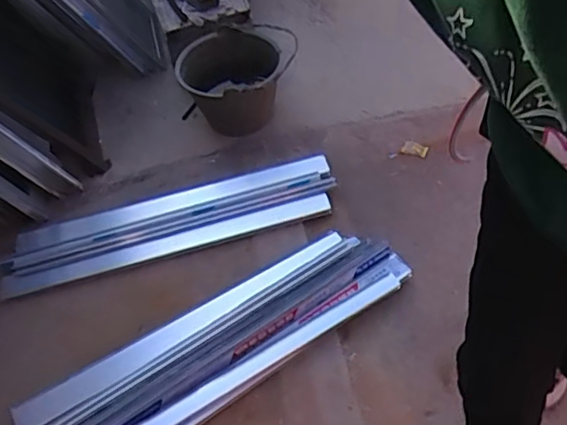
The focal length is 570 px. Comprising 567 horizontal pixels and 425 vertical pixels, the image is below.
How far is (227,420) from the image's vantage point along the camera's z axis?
1236mm

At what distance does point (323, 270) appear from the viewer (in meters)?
1.36

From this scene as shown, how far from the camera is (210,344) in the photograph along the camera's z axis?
128.6cm

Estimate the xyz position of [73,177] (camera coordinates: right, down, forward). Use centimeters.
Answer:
(-59.2, -9.9, 164.4)

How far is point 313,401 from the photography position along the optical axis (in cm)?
124.3

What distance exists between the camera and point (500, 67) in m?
0.30

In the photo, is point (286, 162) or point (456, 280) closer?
point (456, 280)

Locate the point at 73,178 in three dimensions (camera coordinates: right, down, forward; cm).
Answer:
(-59.3, -9.7, 164.6)

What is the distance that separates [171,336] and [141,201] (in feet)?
1.51

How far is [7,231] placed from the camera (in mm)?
1614

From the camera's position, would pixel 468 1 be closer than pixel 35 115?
Yes

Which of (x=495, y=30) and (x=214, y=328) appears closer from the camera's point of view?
(x=495, y=30)

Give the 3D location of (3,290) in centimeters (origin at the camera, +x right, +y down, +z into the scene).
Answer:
(-72.8, 20.2, 152.7)

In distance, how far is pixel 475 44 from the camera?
30.7cm

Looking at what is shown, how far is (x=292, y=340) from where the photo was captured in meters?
1.31

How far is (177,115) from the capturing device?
1818 mm

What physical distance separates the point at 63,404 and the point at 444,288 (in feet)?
2.92

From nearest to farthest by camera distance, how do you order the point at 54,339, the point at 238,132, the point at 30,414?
the point at 30,414
the point at 54,339
the point at 238,132

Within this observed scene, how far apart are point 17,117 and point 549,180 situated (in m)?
1.43

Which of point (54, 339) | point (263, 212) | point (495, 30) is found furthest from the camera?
point (263, 212)

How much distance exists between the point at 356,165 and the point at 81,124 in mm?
854

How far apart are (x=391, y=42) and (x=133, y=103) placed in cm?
87.0

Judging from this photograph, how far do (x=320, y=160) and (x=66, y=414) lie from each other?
88.6 centimetres
